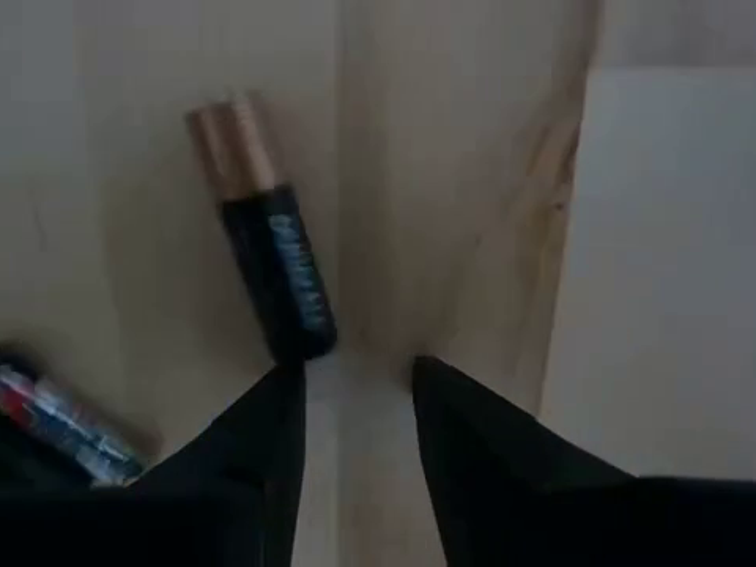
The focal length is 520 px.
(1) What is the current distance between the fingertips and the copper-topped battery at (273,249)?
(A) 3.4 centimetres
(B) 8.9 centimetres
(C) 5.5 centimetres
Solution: A
